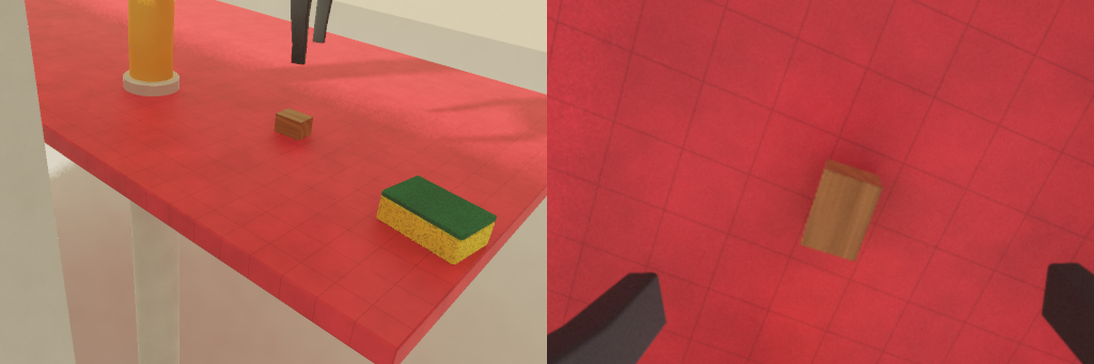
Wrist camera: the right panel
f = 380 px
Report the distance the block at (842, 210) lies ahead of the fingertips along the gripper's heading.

Approx. 9.2 cm.

